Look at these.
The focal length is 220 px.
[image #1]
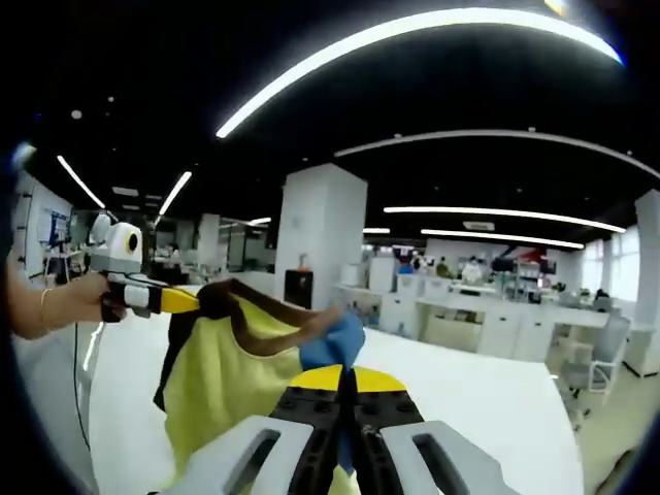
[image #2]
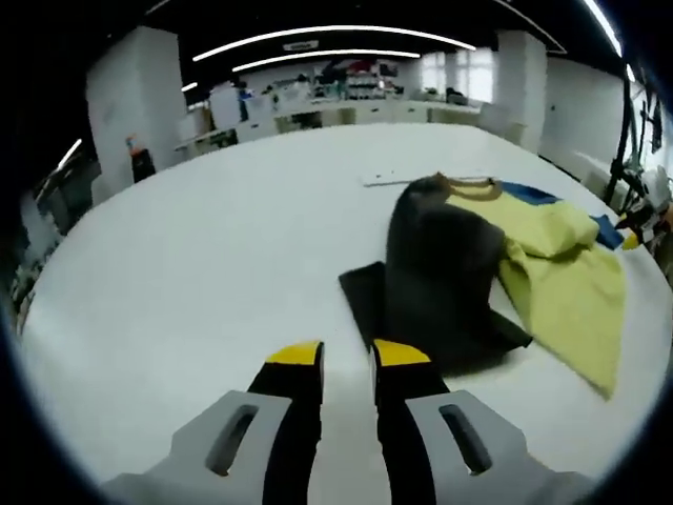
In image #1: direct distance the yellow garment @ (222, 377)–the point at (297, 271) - 2.77 meters
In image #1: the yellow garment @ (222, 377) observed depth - 0.16 meters
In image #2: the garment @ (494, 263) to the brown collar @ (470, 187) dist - 0.21 meters
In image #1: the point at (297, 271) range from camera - 2.88 meters
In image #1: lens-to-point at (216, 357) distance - 0.17 meters
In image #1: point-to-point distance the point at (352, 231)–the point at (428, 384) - 3.11 meters
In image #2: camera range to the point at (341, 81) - 4.79 meters
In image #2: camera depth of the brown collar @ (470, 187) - 0.31 meters
